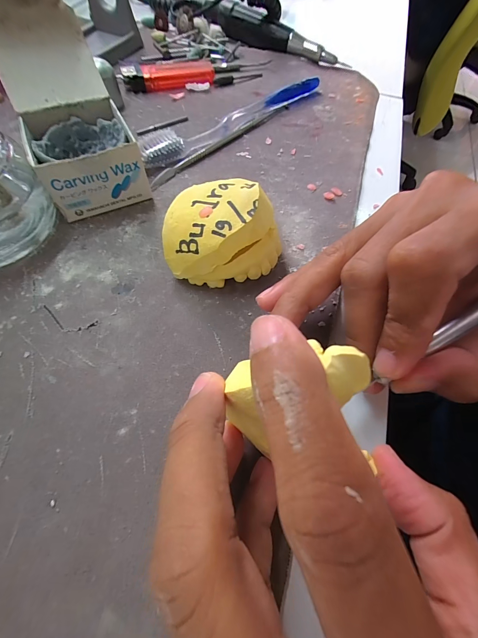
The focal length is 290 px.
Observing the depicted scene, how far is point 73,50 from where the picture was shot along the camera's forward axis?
180 millimetres

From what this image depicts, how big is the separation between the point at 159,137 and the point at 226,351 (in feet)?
0.537

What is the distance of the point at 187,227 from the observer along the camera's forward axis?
5.55 inches

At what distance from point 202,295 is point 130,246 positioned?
0.182 ft

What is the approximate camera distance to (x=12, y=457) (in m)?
0.116

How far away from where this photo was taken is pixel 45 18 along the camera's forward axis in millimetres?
174

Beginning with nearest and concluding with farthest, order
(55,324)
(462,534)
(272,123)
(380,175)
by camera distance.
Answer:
(462,534) < (55,324) < (380,175) < (272,123)

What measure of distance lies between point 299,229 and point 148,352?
117 mm

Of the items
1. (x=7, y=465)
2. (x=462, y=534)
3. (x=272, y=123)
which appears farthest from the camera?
(x=272, y=123)

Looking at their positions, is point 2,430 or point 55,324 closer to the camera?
point 2,430

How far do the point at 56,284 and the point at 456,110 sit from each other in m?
2.235

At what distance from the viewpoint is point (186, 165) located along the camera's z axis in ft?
0.681

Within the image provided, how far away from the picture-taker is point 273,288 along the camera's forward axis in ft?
0.433

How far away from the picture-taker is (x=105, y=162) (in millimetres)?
161

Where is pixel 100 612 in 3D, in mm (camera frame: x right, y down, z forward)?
(-45, 96, 93)

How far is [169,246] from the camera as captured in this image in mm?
147

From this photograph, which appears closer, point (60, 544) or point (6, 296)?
point (60, 544)

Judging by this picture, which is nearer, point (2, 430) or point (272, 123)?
point (2, 430)

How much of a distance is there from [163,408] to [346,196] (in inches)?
7.06

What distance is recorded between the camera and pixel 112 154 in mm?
160

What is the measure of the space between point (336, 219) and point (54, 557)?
21.4 cm

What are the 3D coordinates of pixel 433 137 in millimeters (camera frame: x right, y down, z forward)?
(1068, -991, 1576)

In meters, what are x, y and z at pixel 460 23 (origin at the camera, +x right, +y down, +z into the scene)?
(0.640, -0.850, 0.836)
